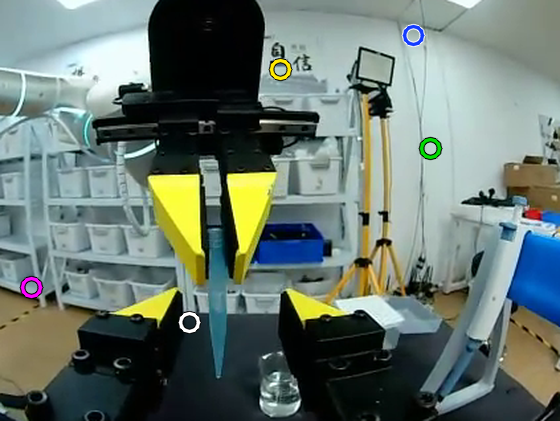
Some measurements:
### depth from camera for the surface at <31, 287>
approximately 1.72 metres

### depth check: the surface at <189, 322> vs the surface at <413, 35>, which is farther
the surface at <413, 35>

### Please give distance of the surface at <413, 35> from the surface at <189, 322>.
approximately 3.05 metres

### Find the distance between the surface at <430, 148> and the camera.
approximately 2.33 metres

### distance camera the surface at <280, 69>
approximately 2.16 metres

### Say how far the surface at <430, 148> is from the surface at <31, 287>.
approximately 3.94 metres

